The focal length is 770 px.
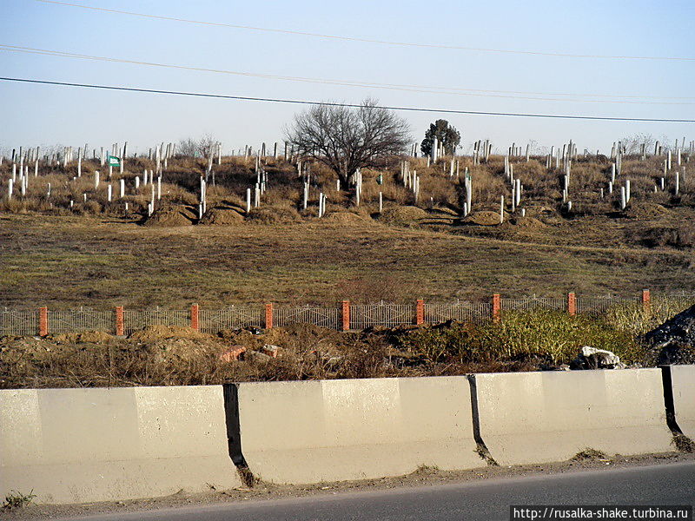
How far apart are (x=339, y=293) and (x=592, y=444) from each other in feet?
87.8

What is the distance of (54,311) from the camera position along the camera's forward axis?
3006 centimetres

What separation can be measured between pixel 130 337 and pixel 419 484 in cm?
1623

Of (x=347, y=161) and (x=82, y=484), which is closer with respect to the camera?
(x=82, y=484)

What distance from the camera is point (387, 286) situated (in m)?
36.1

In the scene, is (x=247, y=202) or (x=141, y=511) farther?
(x=247, y=202)

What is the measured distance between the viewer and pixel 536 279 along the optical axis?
38.5 metres

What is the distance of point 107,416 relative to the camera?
257 inches

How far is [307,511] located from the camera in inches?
247

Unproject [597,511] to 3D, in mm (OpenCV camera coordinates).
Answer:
(2017, 2031, 6238)

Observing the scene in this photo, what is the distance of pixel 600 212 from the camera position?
2375 inches

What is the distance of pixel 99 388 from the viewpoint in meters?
6.58

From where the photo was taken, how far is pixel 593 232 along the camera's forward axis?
2153 inches

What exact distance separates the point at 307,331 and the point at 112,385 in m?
16.0

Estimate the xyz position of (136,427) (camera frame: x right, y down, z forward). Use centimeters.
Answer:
(-180, 143, 660)

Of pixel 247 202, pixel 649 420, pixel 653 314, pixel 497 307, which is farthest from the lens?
pixel 247 202

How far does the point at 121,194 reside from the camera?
6544cm

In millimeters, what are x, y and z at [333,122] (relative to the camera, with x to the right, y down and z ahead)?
(-1333, -12801, 71812)

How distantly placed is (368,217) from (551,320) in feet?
159

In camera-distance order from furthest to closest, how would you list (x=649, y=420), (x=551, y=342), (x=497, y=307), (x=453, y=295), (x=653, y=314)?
(x=453, y=295)
(x=497, y=307)
(x=653, y=314)
(x=551, y=342)
(x=649, y=420)

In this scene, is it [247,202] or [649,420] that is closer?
[649,420]

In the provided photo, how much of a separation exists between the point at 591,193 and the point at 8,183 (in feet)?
169

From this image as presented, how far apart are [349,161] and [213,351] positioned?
203 feet
